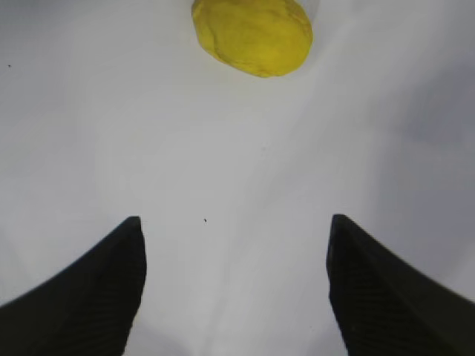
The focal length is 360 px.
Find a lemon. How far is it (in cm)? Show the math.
Position in the image: (251, 36)
Edges: (197, 38), (313, 38)
Span in the image = 313 - 197 = 116 px
Actual span ≈ 6.4 cm
Distance = focal length · actual span / span in the image = 360 · 6.4 / 116 = 19.9 cm
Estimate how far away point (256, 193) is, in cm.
26.6
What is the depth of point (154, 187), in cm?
24.9
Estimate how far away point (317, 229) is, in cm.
28.7
